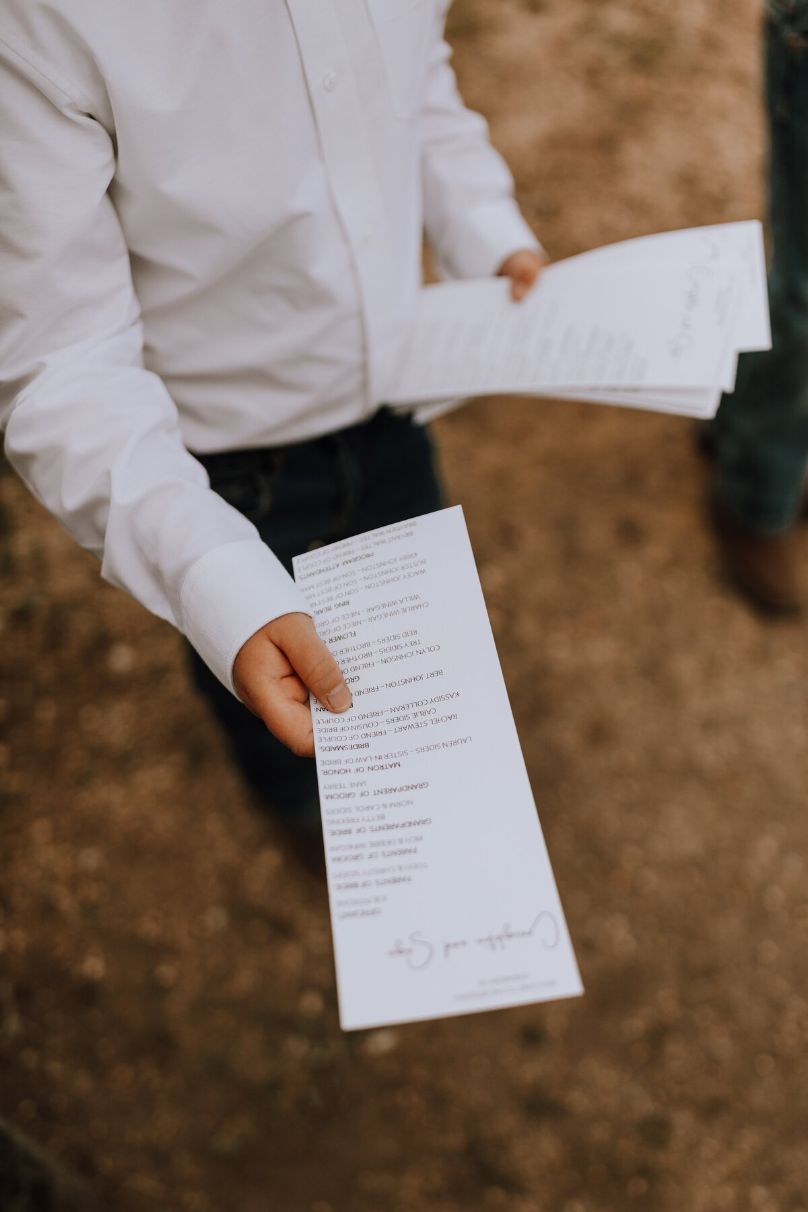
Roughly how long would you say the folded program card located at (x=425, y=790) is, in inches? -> 8 inches
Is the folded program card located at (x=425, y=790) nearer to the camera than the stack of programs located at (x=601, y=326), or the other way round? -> The folded program card
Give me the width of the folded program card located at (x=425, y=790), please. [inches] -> 3 inches
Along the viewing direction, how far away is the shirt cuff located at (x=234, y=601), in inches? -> 18 inches
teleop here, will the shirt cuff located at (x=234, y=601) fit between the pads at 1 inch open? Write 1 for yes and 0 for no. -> 0
